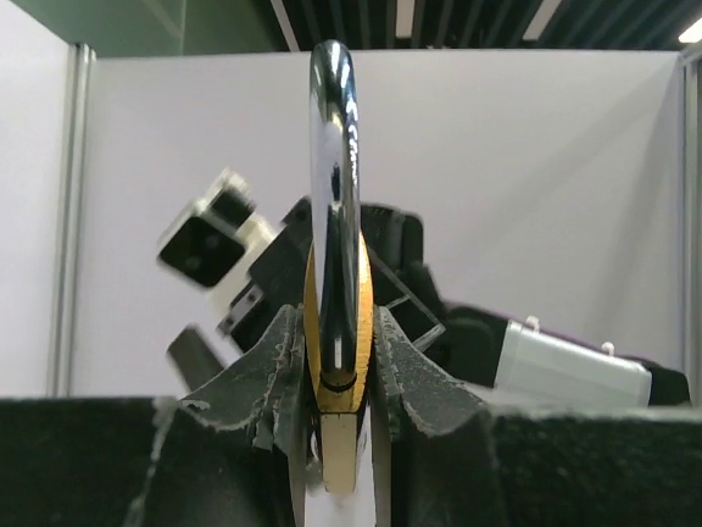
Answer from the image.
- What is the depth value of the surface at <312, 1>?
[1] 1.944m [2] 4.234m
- [1]
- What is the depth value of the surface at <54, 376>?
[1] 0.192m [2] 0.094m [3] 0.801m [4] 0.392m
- [3]
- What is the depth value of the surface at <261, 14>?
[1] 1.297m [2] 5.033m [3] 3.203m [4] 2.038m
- [4]
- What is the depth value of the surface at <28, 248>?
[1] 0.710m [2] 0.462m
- [1]
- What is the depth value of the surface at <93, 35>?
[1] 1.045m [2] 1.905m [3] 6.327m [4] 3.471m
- [1]
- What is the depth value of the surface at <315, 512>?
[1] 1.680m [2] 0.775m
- [2]
